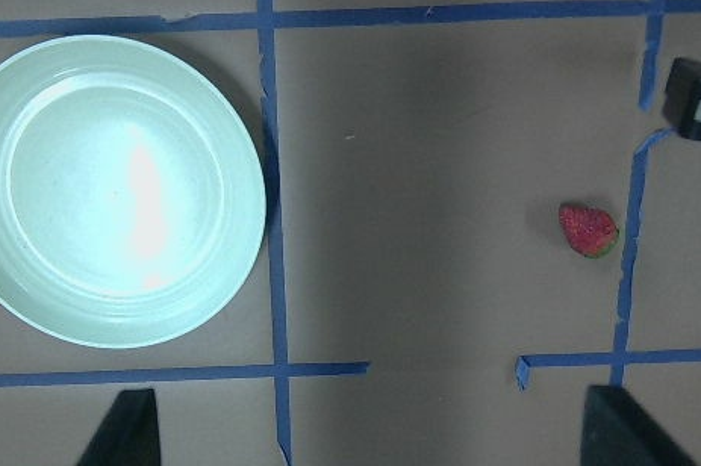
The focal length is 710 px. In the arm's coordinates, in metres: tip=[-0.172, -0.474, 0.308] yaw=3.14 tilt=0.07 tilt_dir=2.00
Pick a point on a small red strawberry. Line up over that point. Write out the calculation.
Small red strawberry: at (589, 229)
Where the gripper would land: (332, 166)
Offset right in the picture ≈ 0.162 m
Offset up in the picture ≈ -0.040 m
Picture right, in the arm's axes = (cos(yaw), sin(yaw)) = (cos(3.14), sin(3.14)) = (-1.000, 0.002)
Picture up, in the arm's axes = (-sin(yaw), cos(yaw)) = (-0.002, -1.000)
Move = offset right · picture right + offset up · picture up = 0.162 · (-1.000, 0.002) + (-0.040) · (-0.002, -1.000) = (-0.162, 0.040) m
Target = tip + move = (-0.172, -0.474) + (-0.162, 0.040) = (-0.334, -0.434) m
Distance to move = √((-0.162)² + 0.040²) = 0.167 m
Already lined up (within 0.02 m)? 0.167 ≥ 0.02, so no
